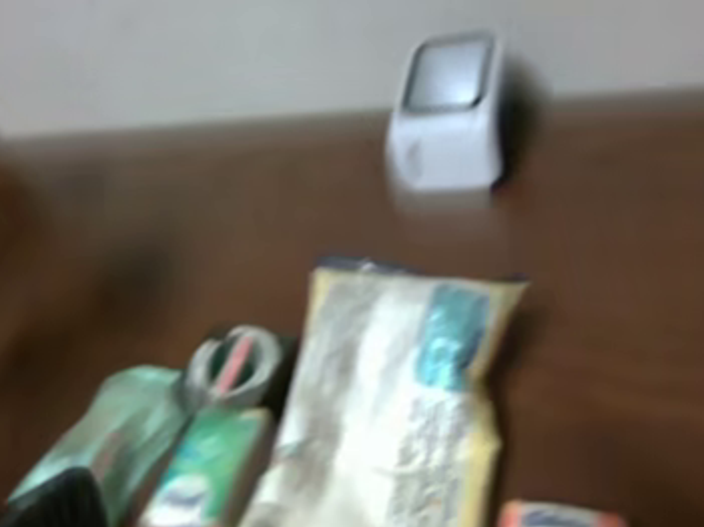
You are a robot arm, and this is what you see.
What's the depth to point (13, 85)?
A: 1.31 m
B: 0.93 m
B
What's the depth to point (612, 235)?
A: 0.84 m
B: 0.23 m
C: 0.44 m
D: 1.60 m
C
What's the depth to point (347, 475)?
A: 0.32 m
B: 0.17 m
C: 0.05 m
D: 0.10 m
A
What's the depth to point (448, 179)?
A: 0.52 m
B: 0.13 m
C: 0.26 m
A
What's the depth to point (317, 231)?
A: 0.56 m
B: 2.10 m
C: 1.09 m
A
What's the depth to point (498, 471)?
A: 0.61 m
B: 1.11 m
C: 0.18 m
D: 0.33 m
D
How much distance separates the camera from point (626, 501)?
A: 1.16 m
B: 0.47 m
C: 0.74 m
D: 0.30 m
D
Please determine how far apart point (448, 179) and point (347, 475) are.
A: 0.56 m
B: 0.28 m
B
